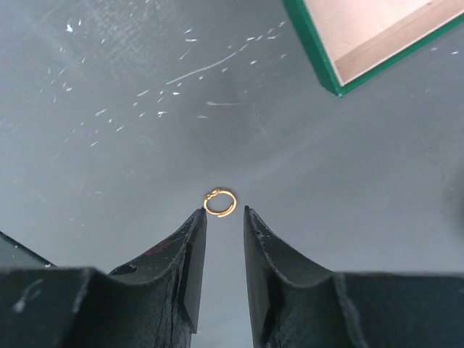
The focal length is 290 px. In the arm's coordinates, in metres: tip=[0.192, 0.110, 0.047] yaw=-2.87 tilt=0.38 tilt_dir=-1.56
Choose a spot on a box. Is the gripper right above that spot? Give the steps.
Box: pixel (353, 39)
Going straight down, the gripper lands at: (219, 178)
Offset right in the image ~ 0.069 m
Offset up in the image ~ 0.083 m
Image right, in the arm's axes = (cos(yaw), sin(yaw)) = (cos(-2.87), sin(-2.87)) = (-0.963, -0.268)
Image up, in the arm's axes = (-sin(yaw), cos(yaw)) = (0.268, -0.963)
Move = offset right * image right + offset up * image up = 0.069 * (-0.963, -0.268) + 0.083 * (0.268, -0.963) = (-0.044, -0.098) m
Goal = tip + move = (0.192, 0.110) + (-0.044, -0.098) = (0.148, 0.012) m
Length of the move = sqrt((-0.044)**2 + (-0.098)**2) = 0.107 m
Lined up (within 0.02 m)? 0.107 >= 0.02, so no
